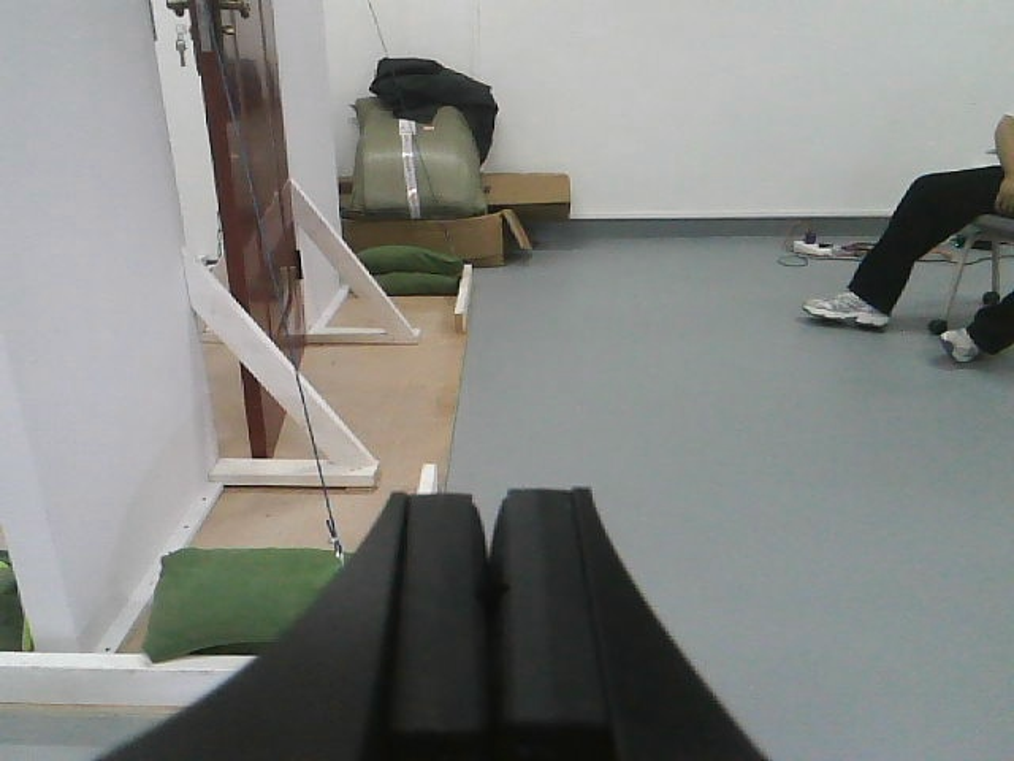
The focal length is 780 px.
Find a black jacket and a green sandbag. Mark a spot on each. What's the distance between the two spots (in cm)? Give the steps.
Black jacket: pixel (426, 84), depth ≈ 367.3 cm
Green sandbag: pixel (230, 600), depth ≈ 123.2 cm
Difference across the image ≈ 162.5 cm
Depth difference = 367.3 − 123.2 = 244.1 cm
Total distance = √(difference across the image² + depth difference²) = √(162.5² + 244.1²) = 293.2 cm
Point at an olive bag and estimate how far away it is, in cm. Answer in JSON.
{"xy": [414, 160], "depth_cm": 355.0}
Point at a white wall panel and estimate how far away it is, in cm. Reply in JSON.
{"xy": [81, 316], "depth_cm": 129.0}
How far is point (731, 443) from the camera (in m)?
2.072
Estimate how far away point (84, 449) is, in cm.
130.2
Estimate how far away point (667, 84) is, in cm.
387.9
